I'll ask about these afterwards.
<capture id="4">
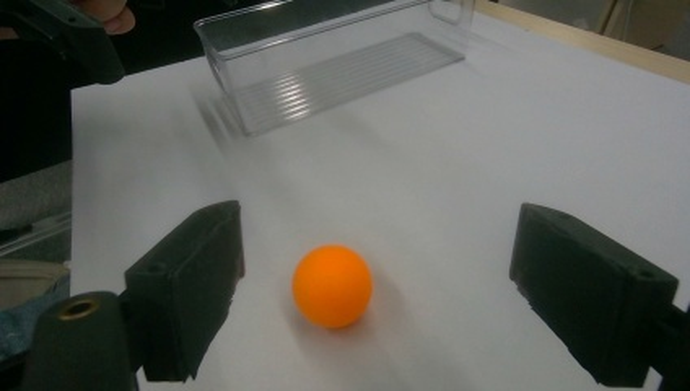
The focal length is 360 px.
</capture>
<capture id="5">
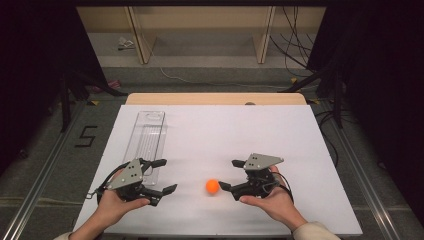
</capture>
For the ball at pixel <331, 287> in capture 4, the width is 1.5 inches.
